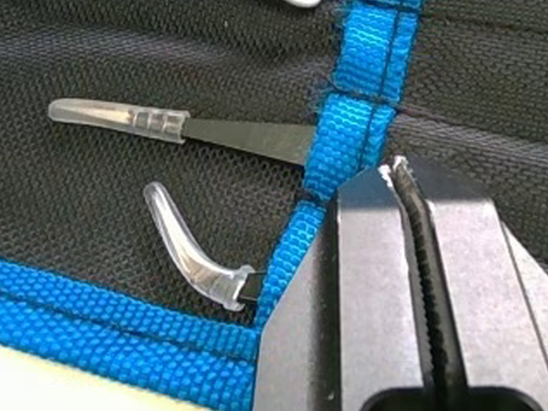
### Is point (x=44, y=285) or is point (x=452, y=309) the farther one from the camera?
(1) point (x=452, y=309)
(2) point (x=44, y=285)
2

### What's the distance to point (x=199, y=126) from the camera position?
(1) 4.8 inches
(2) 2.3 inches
1

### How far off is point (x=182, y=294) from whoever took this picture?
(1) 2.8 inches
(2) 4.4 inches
2

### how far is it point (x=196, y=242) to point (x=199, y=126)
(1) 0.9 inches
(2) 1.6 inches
1

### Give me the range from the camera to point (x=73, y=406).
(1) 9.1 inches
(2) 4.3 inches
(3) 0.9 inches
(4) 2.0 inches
2

